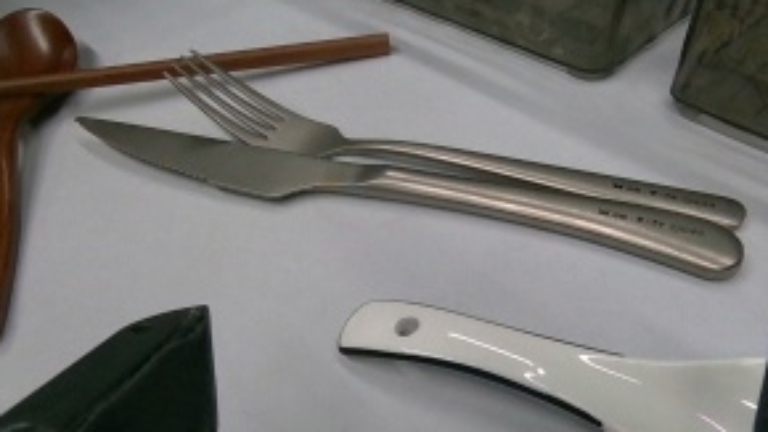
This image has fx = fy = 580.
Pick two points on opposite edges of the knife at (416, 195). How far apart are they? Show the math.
Physical size ≈ 21.8 cm
Edge pixels: (96, 137), (742, 254)
Size in the image = √((742 − 96)² + (254 − 137)²) = 657 px
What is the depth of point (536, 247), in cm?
16.5
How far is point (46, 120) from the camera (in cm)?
23.1
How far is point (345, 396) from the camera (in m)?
0.14
